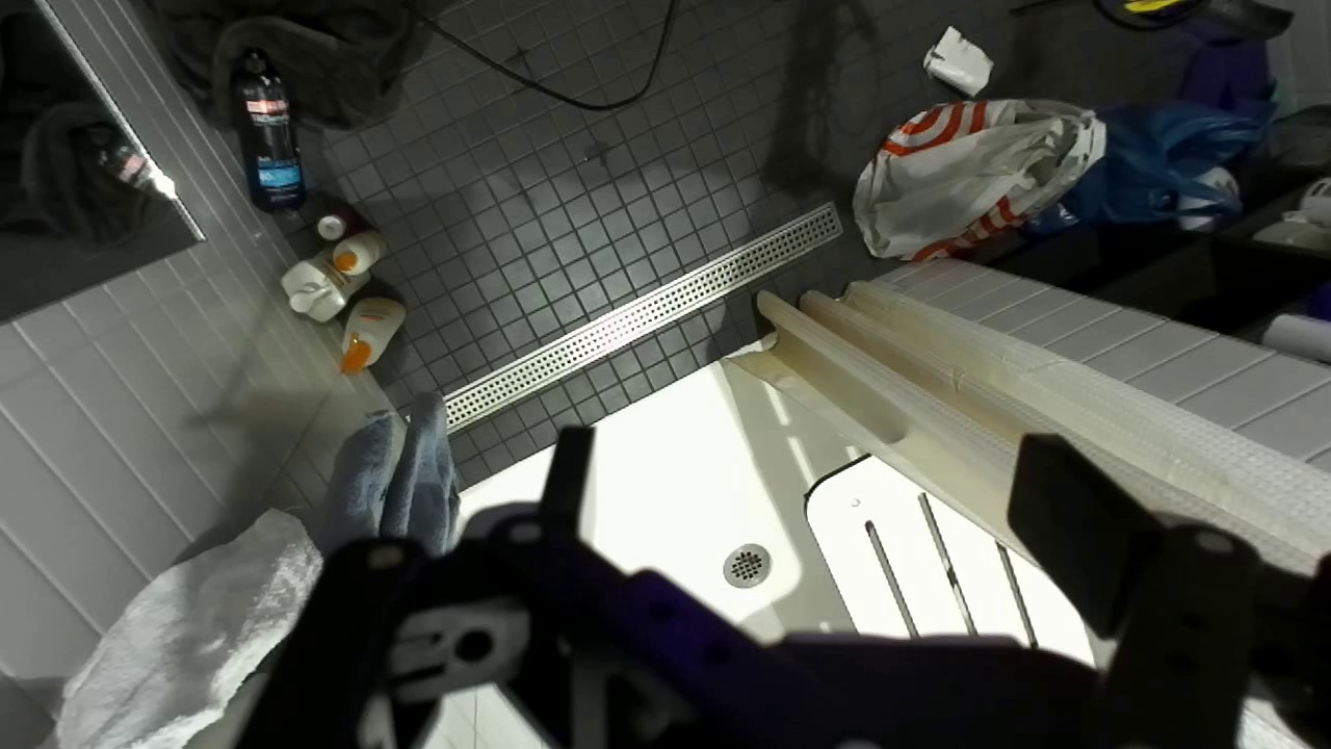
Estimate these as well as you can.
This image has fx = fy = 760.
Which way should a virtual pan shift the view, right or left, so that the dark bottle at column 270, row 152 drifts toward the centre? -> left
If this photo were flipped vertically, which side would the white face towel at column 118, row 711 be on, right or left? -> left
